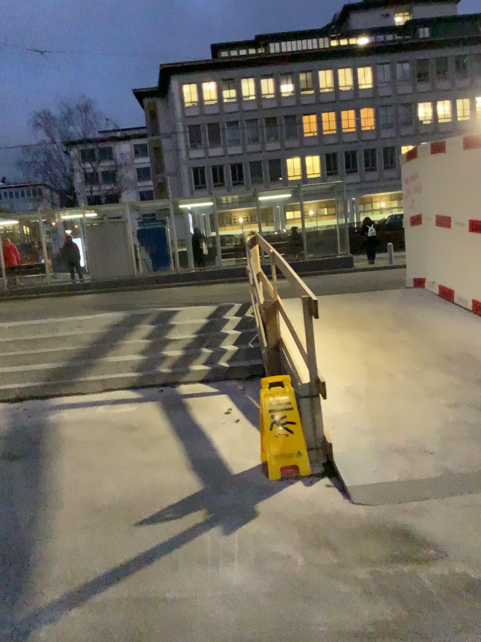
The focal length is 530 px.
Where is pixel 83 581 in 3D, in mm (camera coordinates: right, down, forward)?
(-731, 1247, 2473)

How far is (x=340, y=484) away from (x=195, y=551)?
0.98 meters

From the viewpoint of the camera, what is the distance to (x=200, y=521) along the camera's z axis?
2945 mm

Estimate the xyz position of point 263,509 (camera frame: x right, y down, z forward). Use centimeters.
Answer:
(13, 111, 302)

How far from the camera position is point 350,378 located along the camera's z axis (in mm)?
4820

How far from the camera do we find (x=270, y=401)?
356 centimetres

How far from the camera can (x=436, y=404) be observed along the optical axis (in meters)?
4.09

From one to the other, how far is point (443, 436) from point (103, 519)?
2.25m

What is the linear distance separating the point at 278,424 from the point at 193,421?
5.30 ft

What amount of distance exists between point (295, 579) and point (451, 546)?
760 mm

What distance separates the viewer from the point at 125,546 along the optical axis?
108 inches

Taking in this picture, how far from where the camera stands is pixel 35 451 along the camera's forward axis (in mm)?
4406

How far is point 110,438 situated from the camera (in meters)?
4.59

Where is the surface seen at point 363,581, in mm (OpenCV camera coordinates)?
(535, 1155, 2291)

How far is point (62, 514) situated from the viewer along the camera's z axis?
3162 millimetres

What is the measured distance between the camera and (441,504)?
2.85 meters
